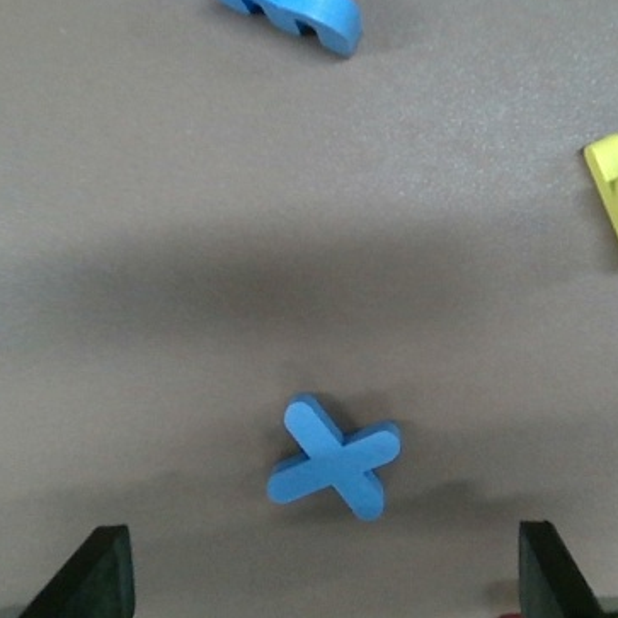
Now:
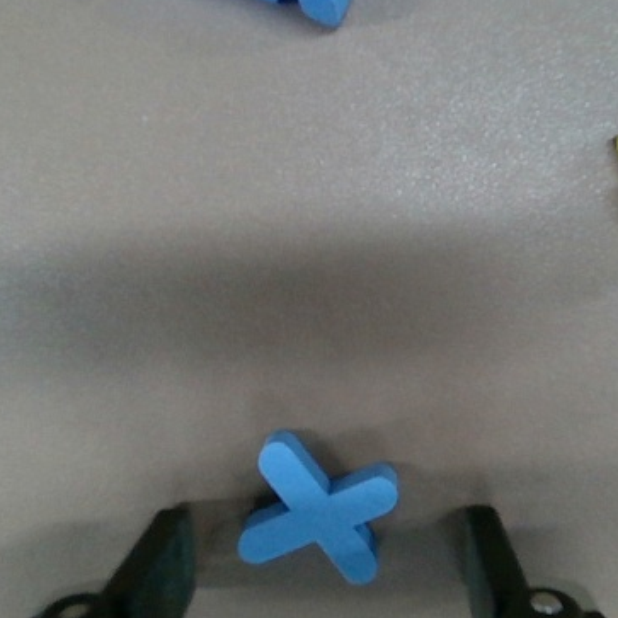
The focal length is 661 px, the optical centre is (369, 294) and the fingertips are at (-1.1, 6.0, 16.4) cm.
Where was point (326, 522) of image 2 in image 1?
[340, 468]
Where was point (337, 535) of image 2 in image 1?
[350, 479]
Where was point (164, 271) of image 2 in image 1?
[204, 260]
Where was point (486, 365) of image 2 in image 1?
[474, 339]
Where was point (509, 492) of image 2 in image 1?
[494, 445]
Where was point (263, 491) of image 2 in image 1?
[288, 443]
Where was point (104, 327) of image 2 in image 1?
[154, 307]
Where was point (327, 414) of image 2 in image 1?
[341, 380]
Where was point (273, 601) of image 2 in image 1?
[295, 535]
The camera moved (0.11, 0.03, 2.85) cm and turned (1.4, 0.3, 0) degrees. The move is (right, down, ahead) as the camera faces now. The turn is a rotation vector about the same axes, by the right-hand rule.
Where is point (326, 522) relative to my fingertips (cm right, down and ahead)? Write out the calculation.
Match in image 1: (340, 468)
Lens distortion: small
Corrected for the turn = (340, 468) rotated by (-1.4, -0.3, 0) degrees = (336, 485)
Parallax in y = 485 - 522 = -37 px
Pixels from centre = 485 - 294 = 191 px
Depth = (focal length × move down - pixels from centre × move ahead) / parallax = (661 × 0.03 - 191 × 2.85) / (-37) = (19.83 - 544.35) / (-37) = -524.52 / (-37) = 14.2 cm
Right of the camera = (x - centre x) × depth / focal length = (326 - 369) × 14.2 / 661 = -0.9 cm
Down from the camera = (y - centre y) × depth / focal length = (522 - 294) × 14.2 / 661 = 4.9 cm
From the fingertips = (right, down, depth) - fingertips = (-0.9, 4.9, 14.2) - (-1.1, 6.0, 16.4) = (0.2, -1.1, -2.2) cm
Would the fingertips close on that exact spot? maybe
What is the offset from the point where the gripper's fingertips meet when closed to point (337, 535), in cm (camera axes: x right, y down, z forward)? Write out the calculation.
Match in image 1: (350, 479)
Lens distortion: small
Corrected for the turn = (350, 479) rotated by (-1.4, -0.3, 0) degrees = (346, 497)
Parallax in y = 497 - 535 = -38 px
Pixels from centre = 497 - 294 = 203 px
Depth = (focal length × move down - pixels from centre × move ahead) / parallax = (661 × 0.03 - 203 × 2.85) / (-38) = (19.83 - 578.55) / (-38) = -558.72 / (-38) = 14.7 cm
Right of the camera = (x - centre x) × depth / focal length = (337 - 369) × 14.7 / 661 = -0.7 cm
Down from the camera = (y - centre y) × depth / focal length = (535 - 294) × 14.7 / 661 = 5.4 cm
From the fingertips = (right, down, depth) - fingertips = (-0.7, 5.4, 14.7) - (-1.1, 6.0, 16.4) = (0.4, -0.6, -1.7) cm
Would the fingertips close on that exact spot? yes
